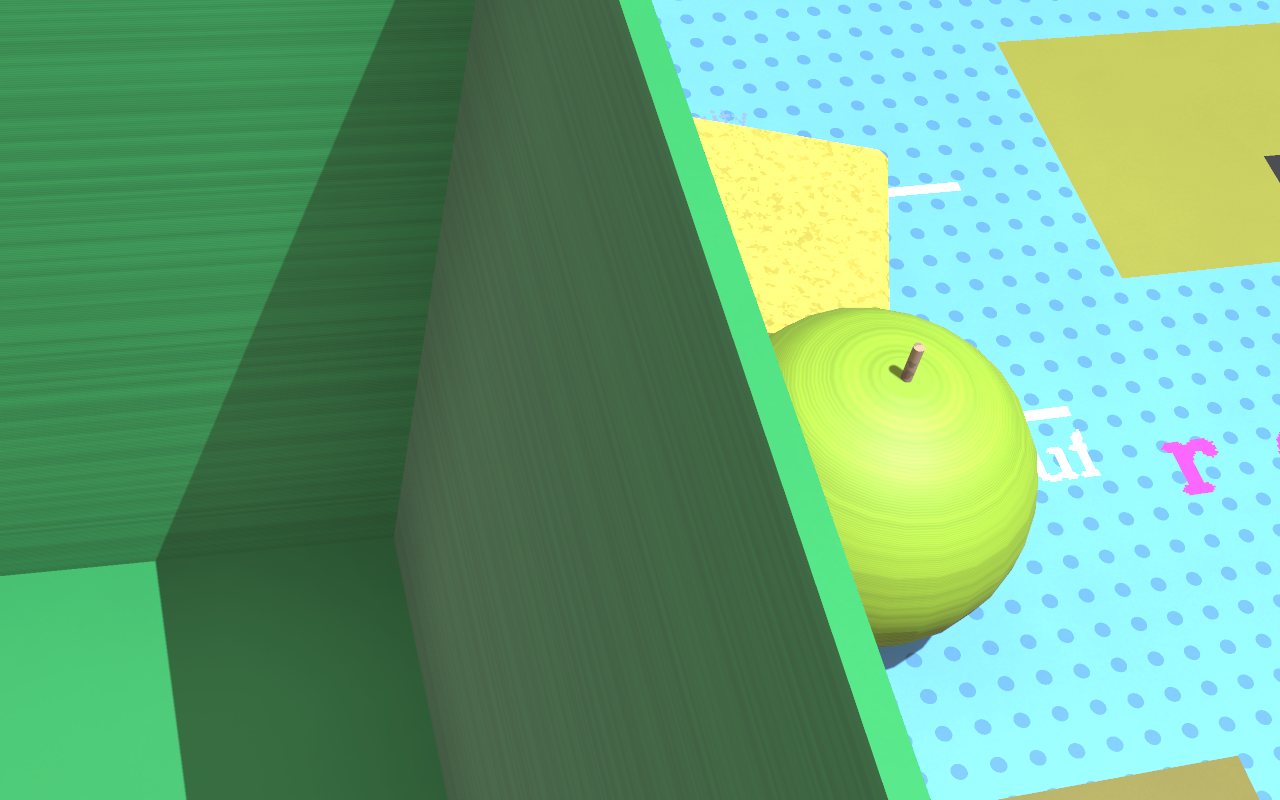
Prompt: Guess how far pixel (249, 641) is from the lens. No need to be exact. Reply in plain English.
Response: It's about 47 cm away.

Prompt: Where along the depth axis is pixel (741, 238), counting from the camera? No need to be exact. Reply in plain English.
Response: Roughly 53 cm.

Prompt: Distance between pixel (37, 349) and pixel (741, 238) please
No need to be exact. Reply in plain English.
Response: Best guess: 18 cm.

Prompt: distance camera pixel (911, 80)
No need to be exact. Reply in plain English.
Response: Maybe 63 cm.

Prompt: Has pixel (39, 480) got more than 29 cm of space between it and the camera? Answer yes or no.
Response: Yes

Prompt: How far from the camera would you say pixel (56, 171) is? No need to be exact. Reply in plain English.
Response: That's 38 cm.

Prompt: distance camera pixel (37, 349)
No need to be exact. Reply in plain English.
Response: Depth: 42 cm.

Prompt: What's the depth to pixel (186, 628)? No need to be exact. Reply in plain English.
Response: Around 47 cm.

